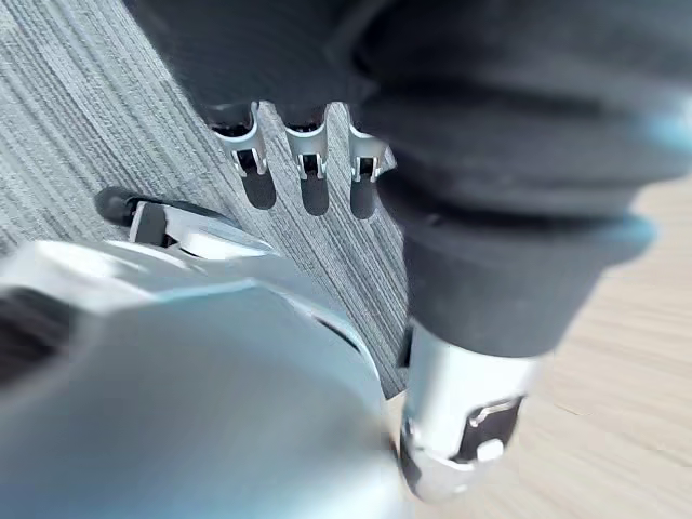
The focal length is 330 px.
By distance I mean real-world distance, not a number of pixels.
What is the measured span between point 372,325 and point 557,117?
65.3 cm

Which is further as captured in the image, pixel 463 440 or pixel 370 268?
pixel 370 268

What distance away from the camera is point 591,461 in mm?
449

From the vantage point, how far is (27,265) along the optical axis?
96mm

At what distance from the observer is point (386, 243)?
678 mm

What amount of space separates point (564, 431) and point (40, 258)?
60.0 cm

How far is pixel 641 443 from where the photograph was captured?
1.243 feet

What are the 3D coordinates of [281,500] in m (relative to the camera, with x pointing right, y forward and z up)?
(-0.016, 0.069, -0.049)

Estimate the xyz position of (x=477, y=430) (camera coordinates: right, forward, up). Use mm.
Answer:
(26, 70, -34)

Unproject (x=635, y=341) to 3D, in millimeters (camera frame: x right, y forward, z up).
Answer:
(294, 344, -76)

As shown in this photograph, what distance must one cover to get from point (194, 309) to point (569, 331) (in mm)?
446

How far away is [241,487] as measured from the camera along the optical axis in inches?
2.59

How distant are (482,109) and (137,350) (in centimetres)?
8.9

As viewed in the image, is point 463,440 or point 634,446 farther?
point 634,446

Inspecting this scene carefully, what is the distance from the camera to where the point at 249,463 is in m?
0.071

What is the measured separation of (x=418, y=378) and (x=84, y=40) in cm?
65.0

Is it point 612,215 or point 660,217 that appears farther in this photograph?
point 660,217

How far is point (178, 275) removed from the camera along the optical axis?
0.428ft

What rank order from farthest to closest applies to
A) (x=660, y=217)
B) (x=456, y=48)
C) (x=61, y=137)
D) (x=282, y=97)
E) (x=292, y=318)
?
(x=61, y=137)
(x=660, y=217)
(x=292, y=318)
(x=282, y=97)
(x=456, y=48)

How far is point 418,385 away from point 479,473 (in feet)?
0.106

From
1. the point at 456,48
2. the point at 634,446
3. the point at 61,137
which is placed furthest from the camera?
the point at 61,137

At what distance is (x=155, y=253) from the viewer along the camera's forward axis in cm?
15.5

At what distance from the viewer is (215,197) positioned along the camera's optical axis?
0.540 metres
